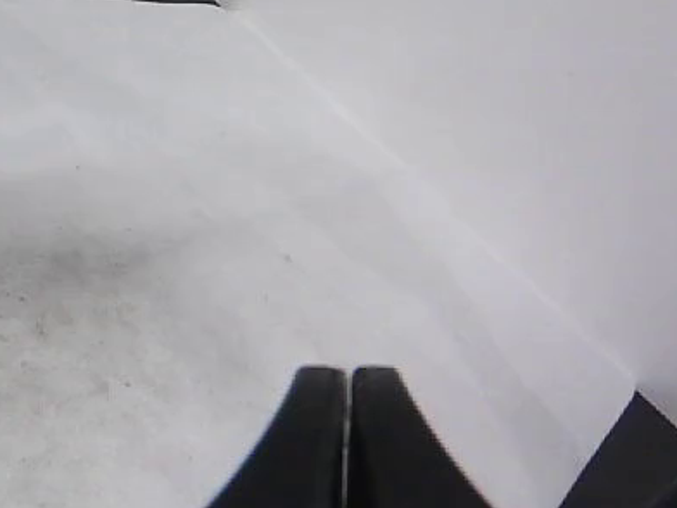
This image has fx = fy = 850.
depth reading for the point at (394, 213): 0.813 m
depth reading for the table at (45, 168): 0.562 m
depth reading for the point at (132, 410): 0.441 m
depth reading for the point at (19, 4): 0.726 m
depth reading for the point at (315, 187): 0.760 m
